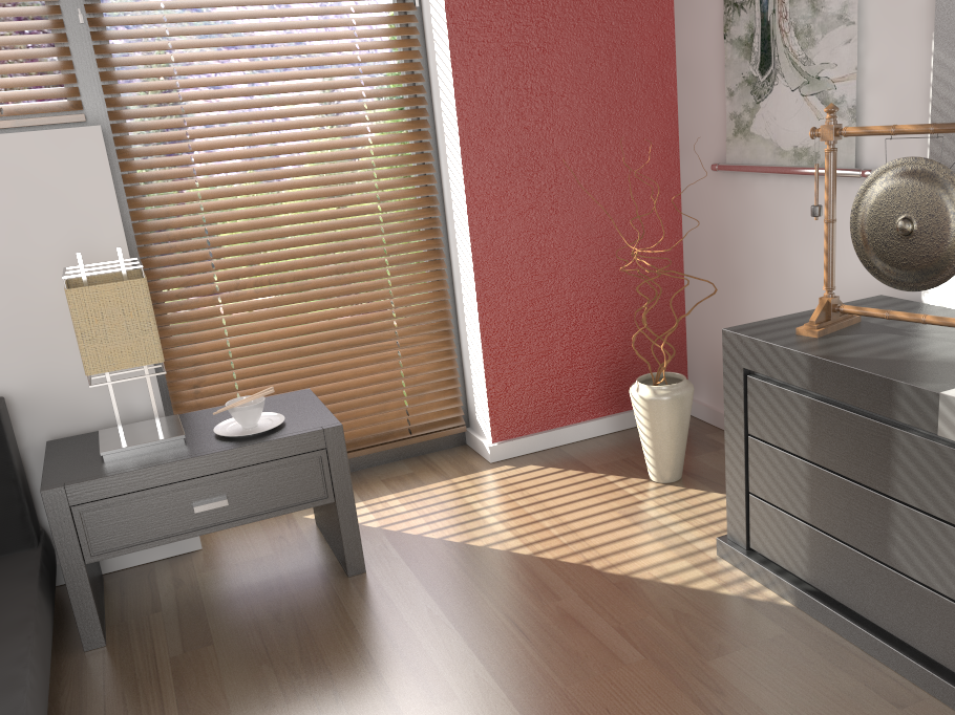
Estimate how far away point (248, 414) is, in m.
2.365
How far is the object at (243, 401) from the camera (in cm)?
237.2
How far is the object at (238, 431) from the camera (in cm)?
240.9
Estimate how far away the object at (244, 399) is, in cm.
239.4
